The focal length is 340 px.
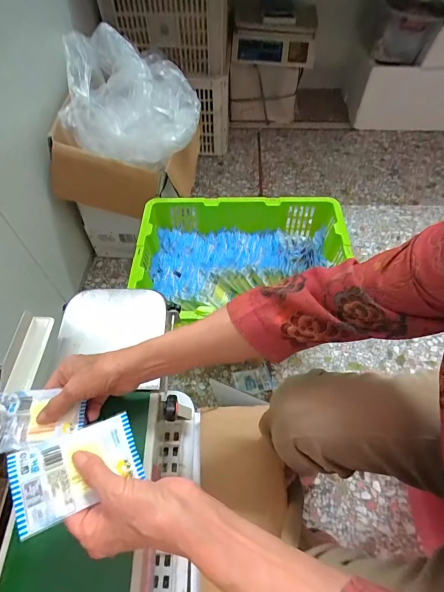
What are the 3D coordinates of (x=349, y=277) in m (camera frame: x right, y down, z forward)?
(0.119, -0.017, 0.314)

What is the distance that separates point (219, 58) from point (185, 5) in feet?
0.606

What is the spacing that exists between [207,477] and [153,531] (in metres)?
0.299

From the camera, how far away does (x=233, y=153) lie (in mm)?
1578

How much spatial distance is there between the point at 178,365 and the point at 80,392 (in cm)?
10.8

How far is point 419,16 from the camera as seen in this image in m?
1.225

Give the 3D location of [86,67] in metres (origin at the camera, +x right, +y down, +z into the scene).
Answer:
(-0.338, -0.571, 0.841)

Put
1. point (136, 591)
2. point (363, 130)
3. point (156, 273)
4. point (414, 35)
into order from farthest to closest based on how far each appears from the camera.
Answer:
point (363, 130) → point (414, 35) → point (156, 273) → point (136, 591)

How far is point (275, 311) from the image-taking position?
0.360m

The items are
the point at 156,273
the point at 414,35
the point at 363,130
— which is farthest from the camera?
the point at 363,130

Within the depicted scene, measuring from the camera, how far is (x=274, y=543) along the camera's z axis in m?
0.271

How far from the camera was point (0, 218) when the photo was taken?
702 millimetres

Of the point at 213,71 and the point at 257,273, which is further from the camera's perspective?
the point at 213,71

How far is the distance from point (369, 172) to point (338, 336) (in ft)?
4.661

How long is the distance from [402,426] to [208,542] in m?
0.259

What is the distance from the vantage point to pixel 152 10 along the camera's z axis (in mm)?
1052

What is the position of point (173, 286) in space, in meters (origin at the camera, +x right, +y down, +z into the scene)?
(-0.112, -0.021, 0.782)

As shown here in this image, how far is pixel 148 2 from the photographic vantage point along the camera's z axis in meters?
1.036

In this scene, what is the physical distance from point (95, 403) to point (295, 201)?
66.4cm

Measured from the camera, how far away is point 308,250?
32.88 inches

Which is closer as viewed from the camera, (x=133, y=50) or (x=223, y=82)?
(x=133, y=50)

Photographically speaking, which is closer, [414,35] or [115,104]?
[115,104]

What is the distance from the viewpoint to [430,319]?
289 mm
